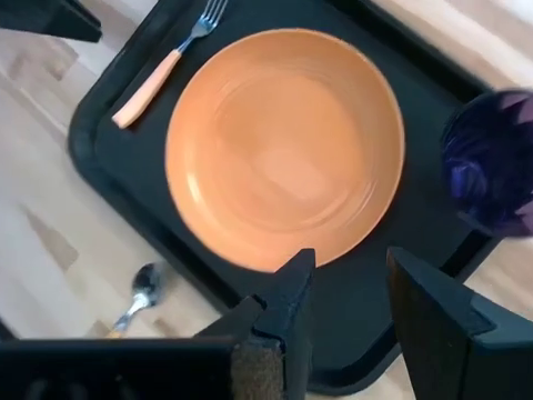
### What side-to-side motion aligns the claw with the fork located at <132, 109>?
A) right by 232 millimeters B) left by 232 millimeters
B

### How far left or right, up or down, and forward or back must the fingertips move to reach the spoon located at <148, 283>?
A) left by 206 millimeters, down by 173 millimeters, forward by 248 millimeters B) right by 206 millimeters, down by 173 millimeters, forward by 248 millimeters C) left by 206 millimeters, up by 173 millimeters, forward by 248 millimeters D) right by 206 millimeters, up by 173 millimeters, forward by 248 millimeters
A

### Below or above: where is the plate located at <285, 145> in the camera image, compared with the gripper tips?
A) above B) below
A

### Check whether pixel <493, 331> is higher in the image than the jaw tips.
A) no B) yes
A

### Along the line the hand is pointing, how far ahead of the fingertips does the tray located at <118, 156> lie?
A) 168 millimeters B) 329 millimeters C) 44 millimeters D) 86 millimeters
B

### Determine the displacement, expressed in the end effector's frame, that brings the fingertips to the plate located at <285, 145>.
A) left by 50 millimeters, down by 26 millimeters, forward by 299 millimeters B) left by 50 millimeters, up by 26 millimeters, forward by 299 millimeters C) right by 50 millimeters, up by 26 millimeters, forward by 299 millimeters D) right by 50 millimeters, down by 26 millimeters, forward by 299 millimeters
A

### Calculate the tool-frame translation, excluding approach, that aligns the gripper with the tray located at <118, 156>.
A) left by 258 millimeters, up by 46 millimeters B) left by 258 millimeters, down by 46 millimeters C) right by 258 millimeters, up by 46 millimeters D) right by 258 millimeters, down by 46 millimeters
B

